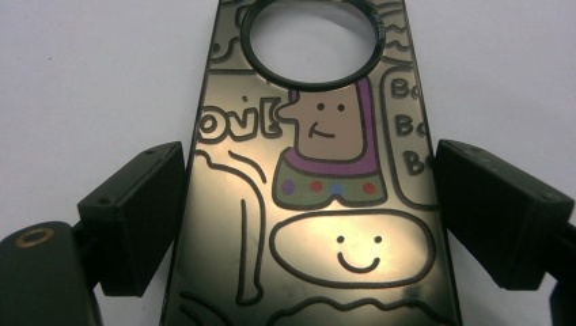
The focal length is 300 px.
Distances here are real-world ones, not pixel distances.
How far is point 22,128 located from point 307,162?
0.358ft

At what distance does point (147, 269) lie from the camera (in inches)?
2.69

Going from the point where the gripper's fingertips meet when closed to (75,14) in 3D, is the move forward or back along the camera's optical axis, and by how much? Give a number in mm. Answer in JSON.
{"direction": "forward", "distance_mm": 23}

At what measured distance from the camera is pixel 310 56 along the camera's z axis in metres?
0.12

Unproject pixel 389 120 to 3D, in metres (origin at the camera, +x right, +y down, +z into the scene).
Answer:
(0.035, -0.014, 0.100)

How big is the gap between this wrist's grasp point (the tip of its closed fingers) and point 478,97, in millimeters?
74

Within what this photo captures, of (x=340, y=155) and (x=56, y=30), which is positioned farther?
(x=56, y=30)

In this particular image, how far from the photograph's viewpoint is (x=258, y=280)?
3.13 inches

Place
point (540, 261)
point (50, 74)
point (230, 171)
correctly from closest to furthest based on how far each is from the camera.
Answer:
point (540, 261) < point (230, 171) < point (50, 74)

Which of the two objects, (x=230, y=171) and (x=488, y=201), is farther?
(x=230, y=171)

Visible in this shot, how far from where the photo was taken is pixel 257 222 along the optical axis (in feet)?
0.28

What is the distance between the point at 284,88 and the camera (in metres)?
0.10

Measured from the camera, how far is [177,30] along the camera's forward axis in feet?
0.43

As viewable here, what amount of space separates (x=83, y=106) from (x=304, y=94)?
0.09 meters

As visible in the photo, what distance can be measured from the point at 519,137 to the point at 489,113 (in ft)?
0.04

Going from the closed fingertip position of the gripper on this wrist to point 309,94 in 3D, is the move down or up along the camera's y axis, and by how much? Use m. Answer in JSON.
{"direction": "up", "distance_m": 0.030}

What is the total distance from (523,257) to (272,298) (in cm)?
5.9

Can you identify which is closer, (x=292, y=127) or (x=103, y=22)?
(x=292, y=127)

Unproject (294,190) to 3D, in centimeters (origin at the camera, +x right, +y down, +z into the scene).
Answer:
(0.2, 0.8, 8.9)

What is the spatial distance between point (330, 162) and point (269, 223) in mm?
27

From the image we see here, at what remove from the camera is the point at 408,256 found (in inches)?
3.24

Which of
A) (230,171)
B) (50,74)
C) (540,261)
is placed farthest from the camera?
(50,74)

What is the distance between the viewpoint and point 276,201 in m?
0.09

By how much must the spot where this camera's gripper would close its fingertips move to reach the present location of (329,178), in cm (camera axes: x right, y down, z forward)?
(0.4, -0.2, -2.1)

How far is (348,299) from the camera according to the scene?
78mm

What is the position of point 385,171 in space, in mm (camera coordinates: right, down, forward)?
(31, 3, 92)

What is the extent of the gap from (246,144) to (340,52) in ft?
0.20
